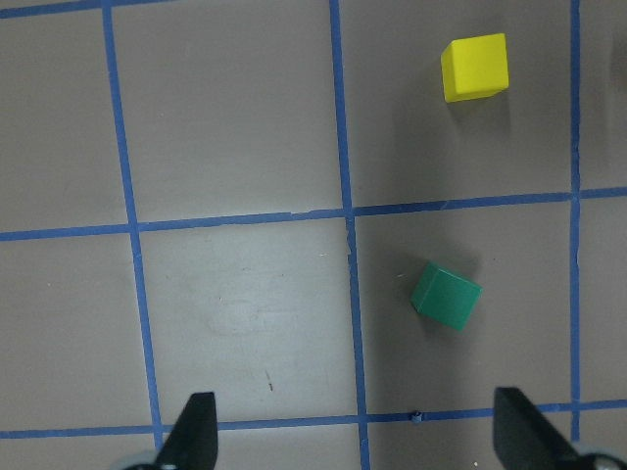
**How far away does pixel (x=592, y=411) sit from the point where this was shot? In cm, please.**
52.2cm

**Measure how far pixel (x=493, y=80) and pixel (x=597, y=388) are from each other. In cm, please.**
36.4cm

**what is distance between pixel (x=117, y=344) and pixel (x=598, y=336)
In cm, please.**
54.4cm

**For this image, determine the depth of pixel (x=597, y=388). In cm, please.**
51.8cm

